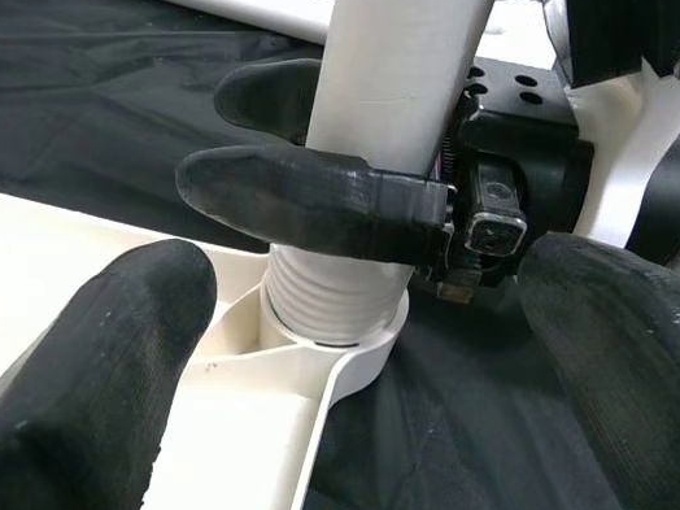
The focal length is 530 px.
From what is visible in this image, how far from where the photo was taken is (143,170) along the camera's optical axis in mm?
272

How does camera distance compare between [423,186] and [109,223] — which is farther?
[109,223]

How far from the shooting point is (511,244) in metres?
0.120

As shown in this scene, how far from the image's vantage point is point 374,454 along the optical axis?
0.599 feet

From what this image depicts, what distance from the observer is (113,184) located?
261 millimetres

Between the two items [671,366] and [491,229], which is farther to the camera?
[491,229]

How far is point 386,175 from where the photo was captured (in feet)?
0.383

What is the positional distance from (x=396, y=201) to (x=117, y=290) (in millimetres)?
65

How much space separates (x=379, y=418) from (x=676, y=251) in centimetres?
10.9

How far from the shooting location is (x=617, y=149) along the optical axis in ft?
0.405

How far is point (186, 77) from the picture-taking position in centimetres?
34.2

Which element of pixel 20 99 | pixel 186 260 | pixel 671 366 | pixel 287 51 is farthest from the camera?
pixel 287 51

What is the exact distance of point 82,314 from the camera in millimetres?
66

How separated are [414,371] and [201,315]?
0.132 meters

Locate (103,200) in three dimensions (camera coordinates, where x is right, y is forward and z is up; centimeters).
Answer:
(-11.6, 25.2, 2.7)

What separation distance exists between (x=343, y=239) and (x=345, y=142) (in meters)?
0.027

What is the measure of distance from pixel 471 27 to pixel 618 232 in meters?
0.060

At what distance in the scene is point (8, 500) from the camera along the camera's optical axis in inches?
2.10

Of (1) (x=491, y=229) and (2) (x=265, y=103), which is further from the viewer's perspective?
(2) (x=265, y=103)

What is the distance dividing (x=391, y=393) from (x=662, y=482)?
0.455ft

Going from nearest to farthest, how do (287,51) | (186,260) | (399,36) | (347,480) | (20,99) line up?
1. (186,260)
2. (399,36)
3. (347,480)
4. (20,99)
5. (287,51)

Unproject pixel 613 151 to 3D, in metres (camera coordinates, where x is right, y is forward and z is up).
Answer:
(0.064, 0.124, 0.025)

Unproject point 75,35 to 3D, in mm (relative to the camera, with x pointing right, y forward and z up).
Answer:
(-191, 363, 158)
